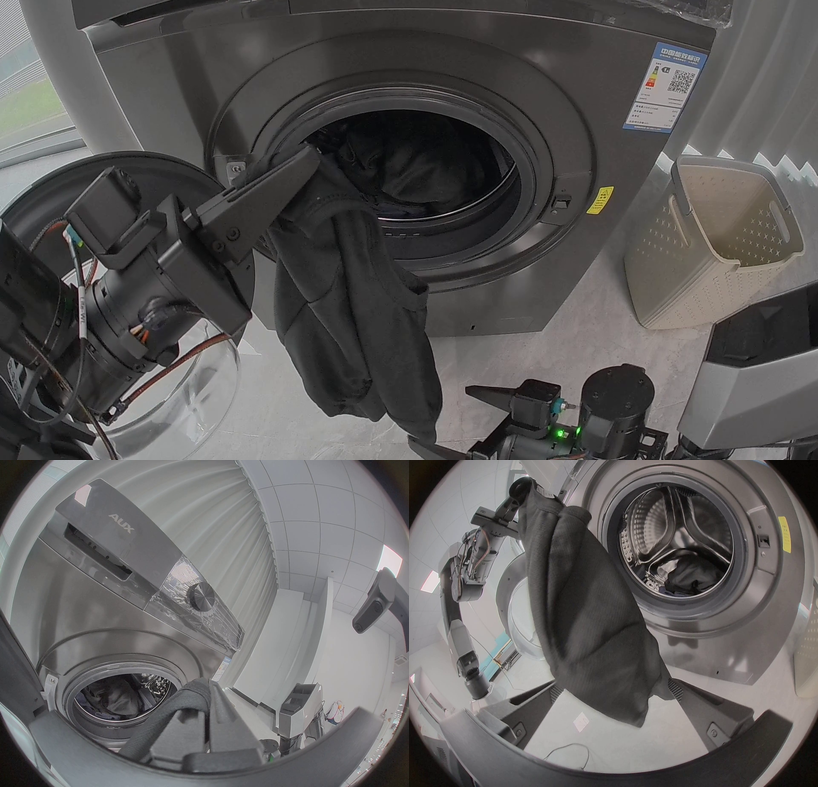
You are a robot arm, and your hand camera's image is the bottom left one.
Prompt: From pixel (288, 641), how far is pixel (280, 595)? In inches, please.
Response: 47.9 in

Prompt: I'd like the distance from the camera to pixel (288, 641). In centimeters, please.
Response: 206.3 cm

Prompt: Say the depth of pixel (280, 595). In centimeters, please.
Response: 249.9 cm

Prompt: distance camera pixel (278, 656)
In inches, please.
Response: 81.3 in

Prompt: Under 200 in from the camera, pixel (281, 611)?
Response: yes

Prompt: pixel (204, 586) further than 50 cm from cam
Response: no

